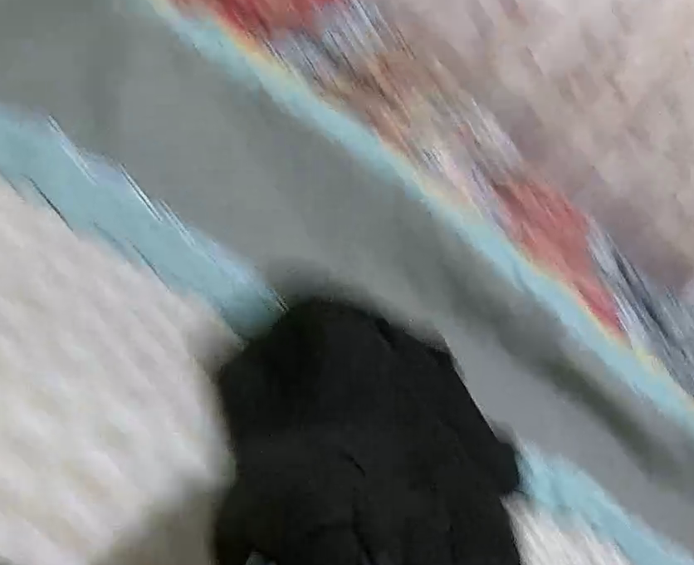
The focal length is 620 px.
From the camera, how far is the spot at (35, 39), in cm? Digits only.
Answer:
51.3
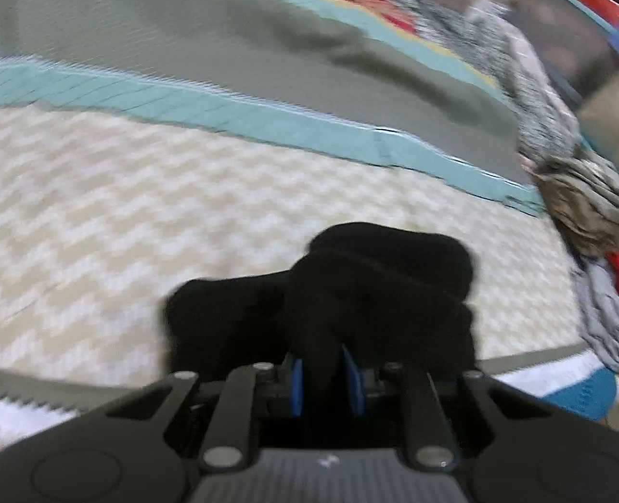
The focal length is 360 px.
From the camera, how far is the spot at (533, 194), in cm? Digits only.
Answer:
62.3
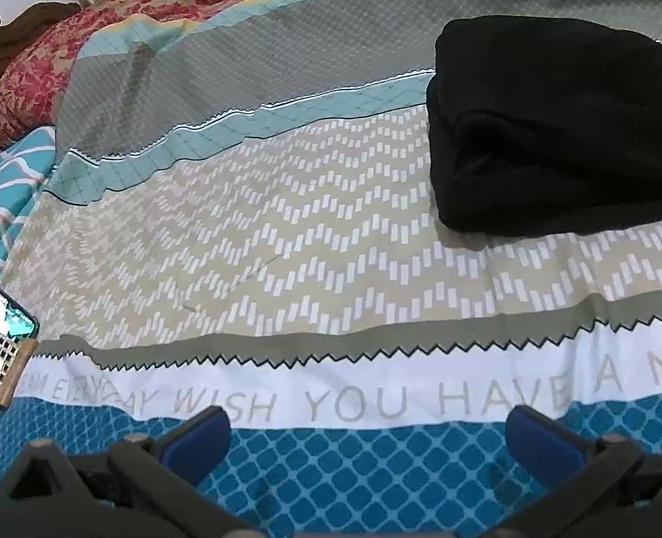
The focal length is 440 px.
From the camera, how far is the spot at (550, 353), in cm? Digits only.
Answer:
18.3
